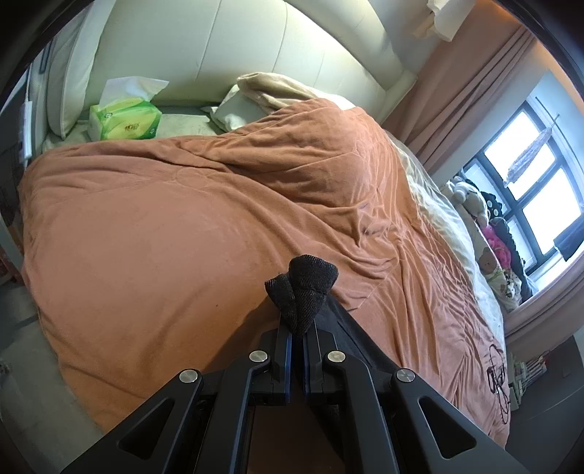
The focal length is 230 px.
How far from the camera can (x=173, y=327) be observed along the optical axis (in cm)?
19.6

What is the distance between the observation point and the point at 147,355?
16.2 centimetres

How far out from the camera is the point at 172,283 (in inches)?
8.70

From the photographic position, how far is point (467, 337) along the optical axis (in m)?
0.518

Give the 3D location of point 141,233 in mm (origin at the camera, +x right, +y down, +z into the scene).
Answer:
(-183, -23, 226)

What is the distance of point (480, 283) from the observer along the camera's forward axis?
96.4 centimetres

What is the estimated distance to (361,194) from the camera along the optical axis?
1.586 ft

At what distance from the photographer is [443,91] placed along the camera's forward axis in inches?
37.15

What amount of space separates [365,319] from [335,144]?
0.344m

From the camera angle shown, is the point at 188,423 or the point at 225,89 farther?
the point at 225,89

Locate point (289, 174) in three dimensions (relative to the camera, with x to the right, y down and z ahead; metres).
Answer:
(-0.006, -0.146, 0.402)

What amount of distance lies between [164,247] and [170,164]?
0.170 metres

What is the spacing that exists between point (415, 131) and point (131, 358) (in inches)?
67.81

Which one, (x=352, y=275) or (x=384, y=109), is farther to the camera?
(x=384, y=109)

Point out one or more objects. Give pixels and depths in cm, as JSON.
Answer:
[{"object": "pants", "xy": [307, 288], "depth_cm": 9.5}, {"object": "green tissue pack", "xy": [126, 123], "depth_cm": 26.3}, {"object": "orange bedspread", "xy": [183, 233], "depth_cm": 26.5}]

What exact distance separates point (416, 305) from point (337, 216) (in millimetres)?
275

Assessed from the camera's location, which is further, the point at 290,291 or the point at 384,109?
the point at 384,109

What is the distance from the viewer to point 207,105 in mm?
487
